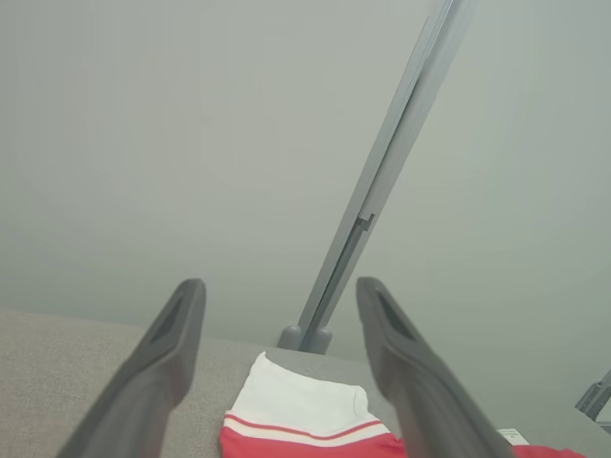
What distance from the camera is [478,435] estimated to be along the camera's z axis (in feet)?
0.20

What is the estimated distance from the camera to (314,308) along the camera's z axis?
758 mm

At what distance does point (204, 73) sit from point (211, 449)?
484 mm

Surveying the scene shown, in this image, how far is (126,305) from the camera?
638 mm

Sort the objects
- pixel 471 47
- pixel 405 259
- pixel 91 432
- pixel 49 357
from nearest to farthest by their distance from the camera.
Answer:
pixel 91 432 → pixel 49 357 → pixel 471 47 → pixel 405 259

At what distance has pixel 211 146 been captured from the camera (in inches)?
23.20

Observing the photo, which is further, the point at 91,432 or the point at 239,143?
the point at 239,143

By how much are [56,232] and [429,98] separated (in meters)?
0.64

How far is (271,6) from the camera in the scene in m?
0.55

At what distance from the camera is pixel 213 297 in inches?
26.77

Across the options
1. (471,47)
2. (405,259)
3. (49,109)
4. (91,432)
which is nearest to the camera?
(91,432)

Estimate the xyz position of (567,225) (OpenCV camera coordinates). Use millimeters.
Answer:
(577, -8, 857)

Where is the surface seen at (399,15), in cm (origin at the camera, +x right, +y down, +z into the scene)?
(14.1, -32.1, 60.2)

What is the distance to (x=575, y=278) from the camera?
93.0 cm

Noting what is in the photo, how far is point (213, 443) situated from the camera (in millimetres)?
272

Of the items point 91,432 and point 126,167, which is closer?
point 91,432

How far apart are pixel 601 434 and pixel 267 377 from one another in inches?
20.71

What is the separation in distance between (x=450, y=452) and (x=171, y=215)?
23.59 inches

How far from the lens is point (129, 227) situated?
1.951 ft

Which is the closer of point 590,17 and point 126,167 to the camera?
point 126,167

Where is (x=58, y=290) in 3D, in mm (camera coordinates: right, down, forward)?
(-405, 101, 594)

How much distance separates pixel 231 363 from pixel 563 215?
801 mm

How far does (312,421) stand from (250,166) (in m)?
0.41
